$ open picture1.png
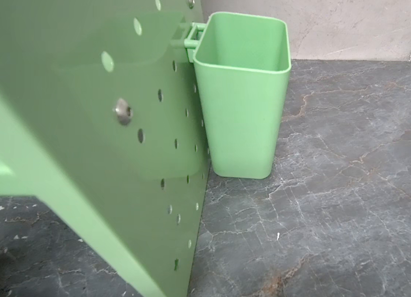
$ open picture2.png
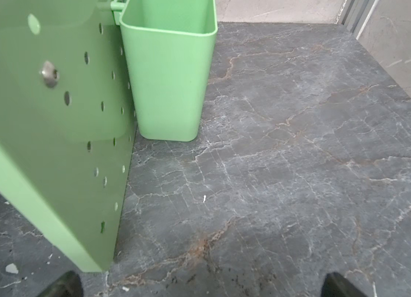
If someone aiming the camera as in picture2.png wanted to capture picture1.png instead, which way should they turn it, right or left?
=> Left
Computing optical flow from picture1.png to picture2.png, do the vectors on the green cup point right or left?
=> Left
